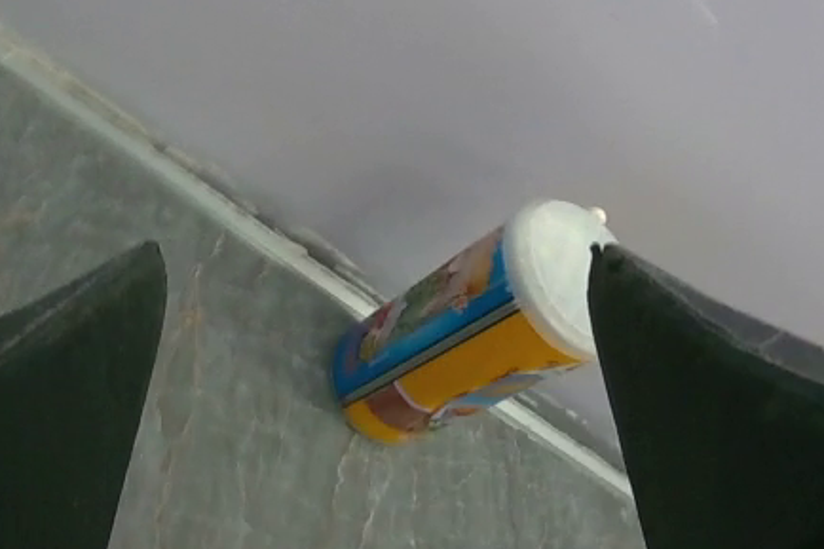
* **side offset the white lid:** 2.6 inches to the right
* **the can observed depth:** 11.1 inches
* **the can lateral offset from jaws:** 1.7 inches to the right
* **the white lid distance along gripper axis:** 3.3 inches
